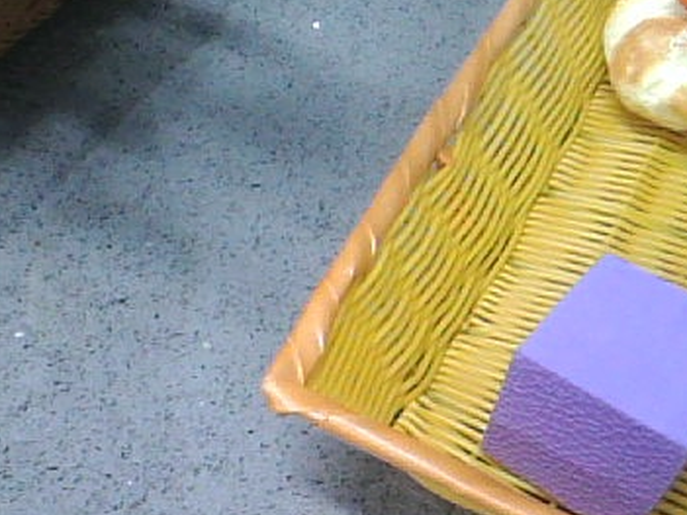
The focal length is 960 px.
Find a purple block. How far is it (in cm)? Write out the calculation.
Pixel: (633, 367)
Edge pixels: (544, 490), (682, 290)
Span in the image = √((682 - 544)² + (490 - 290)²) = 243 px
Actual span ≈ 8.1 cm
Depth = focal length × actual span / span in the image = 960 × 8.1 / 243 = 32.0 cm
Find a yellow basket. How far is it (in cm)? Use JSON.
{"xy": [529, 179], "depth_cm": 43.3}
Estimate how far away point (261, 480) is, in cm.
36.6
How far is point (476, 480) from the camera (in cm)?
28.6
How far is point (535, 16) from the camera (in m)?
0.433
